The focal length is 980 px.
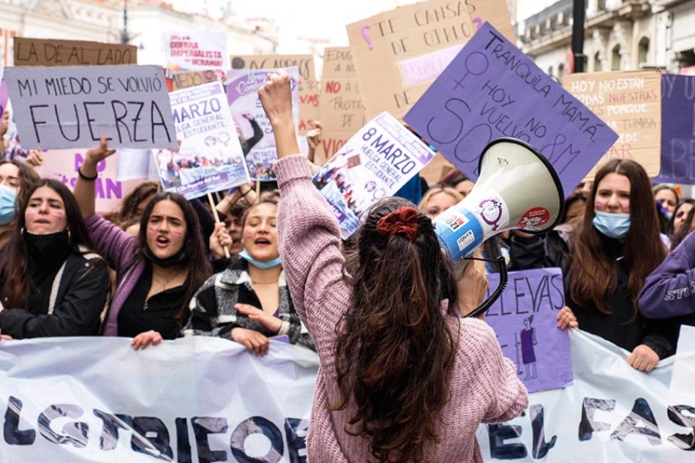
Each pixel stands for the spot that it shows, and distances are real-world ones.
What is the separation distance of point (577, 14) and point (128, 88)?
579cm

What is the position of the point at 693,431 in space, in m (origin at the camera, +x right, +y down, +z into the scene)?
(1.35, 0.78, 3.80)

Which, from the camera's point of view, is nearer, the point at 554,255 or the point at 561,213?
the point at 561,213

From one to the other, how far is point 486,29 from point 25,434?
252cm

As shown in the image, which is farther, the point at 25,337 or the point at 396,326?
the point at 25,337

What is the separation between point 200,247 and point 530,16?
130 ft

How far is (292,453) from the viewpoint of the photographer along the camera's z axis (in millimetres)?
3756

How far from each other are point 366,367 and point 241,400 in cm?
181

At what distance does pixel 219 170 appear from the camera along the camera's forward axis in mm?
5477

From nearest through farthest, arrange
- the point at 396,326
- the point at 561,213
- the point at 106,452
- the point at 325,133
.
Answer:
the point at 396,326 < the point at 561,213 < the point at 106,452 < the point at 325,133

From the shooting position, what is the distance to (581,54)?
388 inches

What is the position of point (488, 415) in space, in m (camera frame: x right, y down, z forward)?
(0.33, 0.44, 2.32)

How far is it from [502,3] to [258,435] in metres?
3.20

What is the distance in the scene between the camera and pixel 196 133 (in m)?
5.57

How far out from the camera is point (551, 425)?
12.8 ft

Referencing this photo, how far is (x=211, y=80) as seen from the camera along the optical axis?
7.52 metres

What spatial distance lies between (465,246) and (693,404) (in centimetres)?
192

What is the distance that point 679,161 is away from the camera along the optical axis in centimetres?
640

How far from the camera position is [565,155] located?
4.04 metres

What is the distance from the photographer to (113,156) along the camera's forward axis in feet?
20.6

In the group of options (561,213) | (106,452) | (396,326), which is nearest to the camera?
(396,326)

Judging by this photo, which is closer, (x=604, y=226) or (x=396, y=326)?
(x=396, y=326)

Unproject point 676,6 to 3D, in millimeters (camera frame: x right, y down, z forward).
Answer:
(8978, -6152, 26750)
